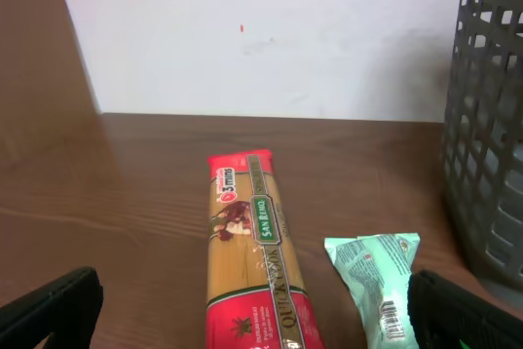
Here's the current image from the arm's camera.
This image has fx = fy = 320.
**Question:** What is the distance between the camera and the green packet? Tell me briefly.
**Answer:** 10.3 in.

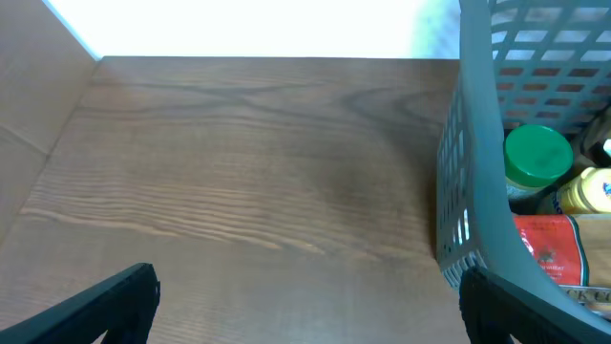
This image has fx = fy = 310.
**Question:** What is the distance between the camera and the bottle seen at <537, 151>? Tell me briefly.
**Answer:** 13.0 in.

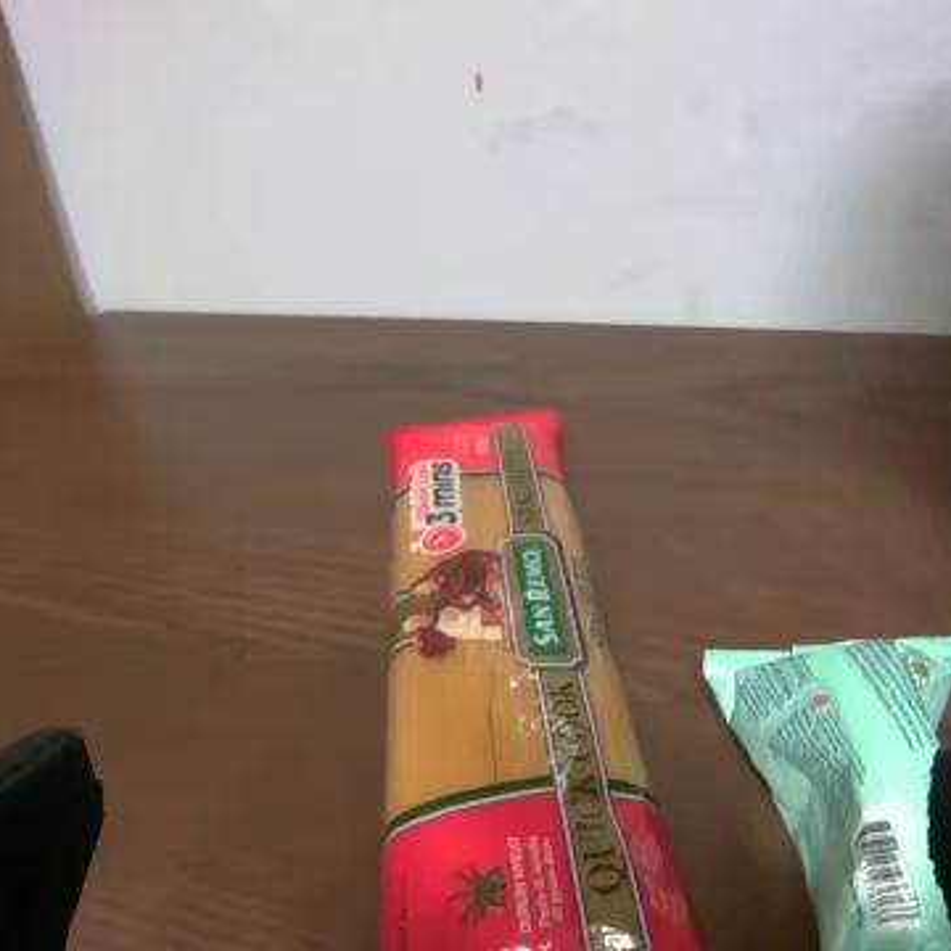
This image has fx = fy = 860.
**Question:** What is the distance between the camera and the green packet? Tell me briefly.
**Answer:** 10.3 in.

